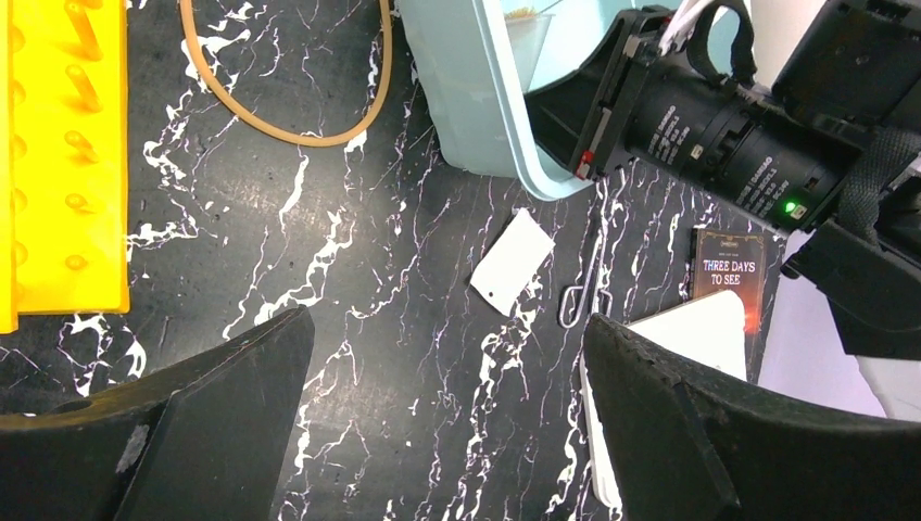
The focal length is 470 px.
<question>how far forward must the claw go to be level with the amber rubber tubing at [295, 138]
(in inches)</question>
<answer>9.0</answer>
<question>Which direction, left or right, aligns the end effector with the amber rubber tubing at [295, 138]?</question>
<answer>left</answer>
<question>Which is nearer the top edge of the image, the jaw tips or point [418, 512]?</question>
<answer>the jaw tips</answer>
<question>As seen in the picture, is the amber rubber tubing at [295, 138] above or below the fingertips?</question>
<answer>above</answer>
